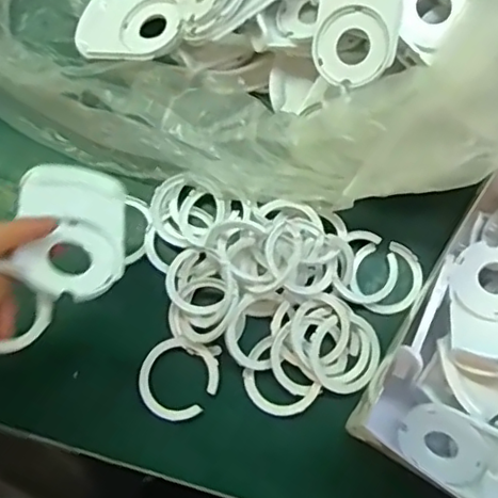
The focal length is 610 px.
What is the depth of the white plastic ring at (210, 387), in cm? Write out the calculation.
Endpoints: (179, 337), (179, 421)
Physical size ~ 5.4 cm
Apparent size = 421 - 337 = 84 px
Distance = focal length * physical size / apparent size = 610 * 5.4 / 84 = 39.2 cm
